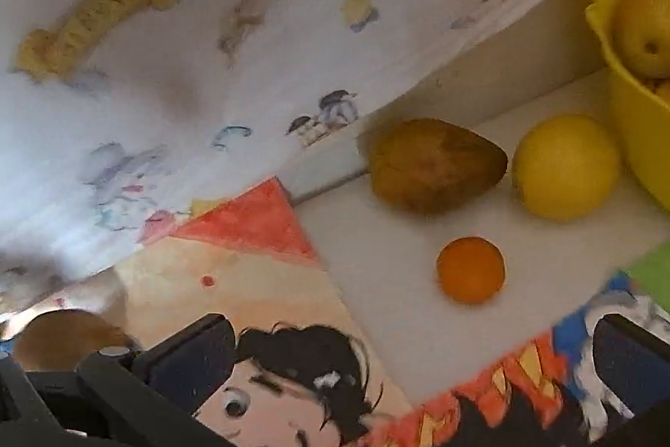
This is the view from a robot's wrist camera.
What's the grasp width for the lemon seen at x=566, y=164?
about 5.8 cm
Quick one: is the small orange seen at x=471, y=268 under 5 cm wide? True or false?
true
how far away is the small orange seen at x=471, y=268 from the lemon seen at x=566, y=164
about 7.1 cm
